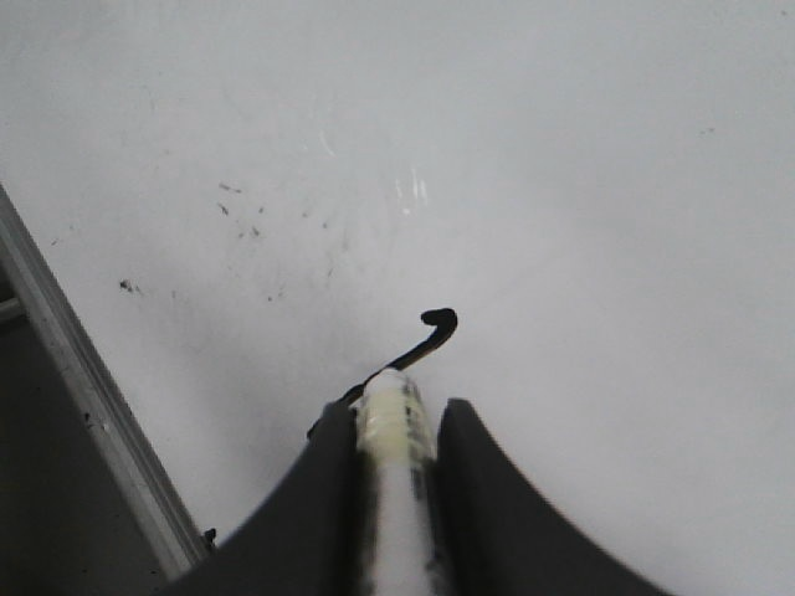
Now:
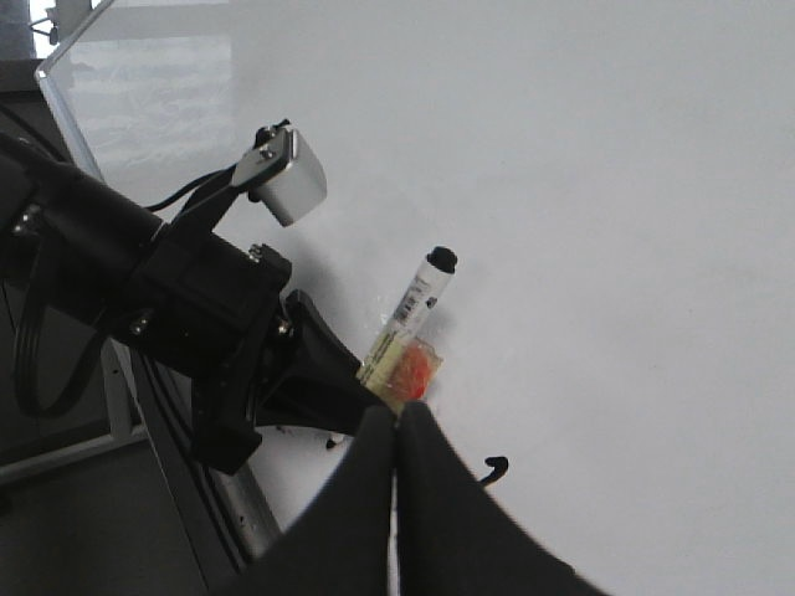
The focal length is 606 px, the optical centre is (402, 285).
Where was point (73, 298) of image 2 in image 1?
moved
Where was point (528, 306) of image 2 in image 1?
[486, 53]
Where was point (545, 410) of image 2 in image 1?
[517, 226]
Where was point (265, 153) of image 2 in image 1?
moved
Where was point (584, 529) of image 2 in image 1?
[580, 409]
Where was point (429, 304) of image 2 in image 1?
moved
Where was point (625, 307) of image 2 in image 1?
[655, 33]
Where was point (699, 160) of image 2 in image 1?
out of view
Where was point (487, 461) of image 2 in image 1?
[424, 317]
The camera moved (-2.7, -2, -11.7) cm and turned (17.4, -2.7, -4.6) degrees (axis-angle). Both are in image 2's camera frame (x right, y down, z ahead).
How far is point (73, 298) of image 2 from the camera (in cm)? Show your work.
Same point in image 1: it moved, so can't triangulate
Depth ≈ 25.6 cm
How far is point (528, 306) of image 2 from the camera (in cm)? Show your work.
Same point in image 1: (486, 53)
Lens distortion: small
Corrected for the turn = (486, 53) rotated by (-17.4, 2.7, 4.6) degrees = (519, 254)
Parallax in y = 254 - 306 = -52 px
Pixels from centre = 254 - 285 = -31 px
Depth = (focal length * move down - pixels from centre * move ahead) / parallax = (606 * (-2) - (-31) * (-11.7)) / (-52) = (-1212 - 362.7) / (-52) = -1574.7 / (-52) = 30.3 cm
